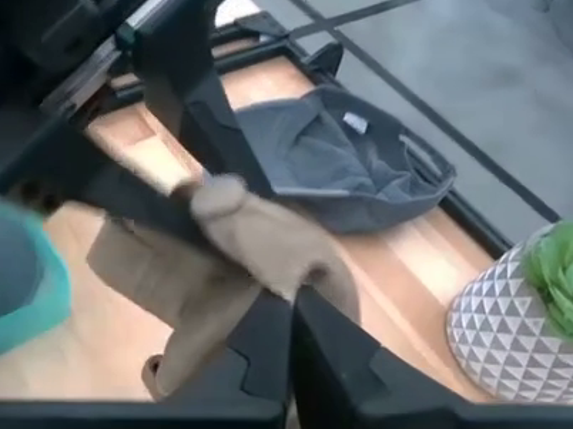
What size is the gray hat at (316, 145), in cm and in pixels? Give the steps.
True size ≈ 23.7 cm
Endpoints: (252, 105), (423, 212)
Size in the image = √((423 − 252)² + (212 − 105)²) = 202 px
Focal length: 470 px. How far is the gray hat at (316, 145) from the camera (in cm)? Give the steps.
Distance from the camera = focal length × true size / size in the image = 470 × 23.7 / 202 = 55.1 cm
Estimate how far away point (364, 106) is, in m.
0.581
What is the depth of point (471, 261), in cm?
52.9
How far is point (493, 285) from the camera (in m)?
0.407
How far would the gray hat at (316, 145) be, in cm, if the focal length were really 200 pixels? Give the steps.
Distance from the camera = focal length × true size / size in the image = 200 × 23.7 / 202 = 23.5 cm
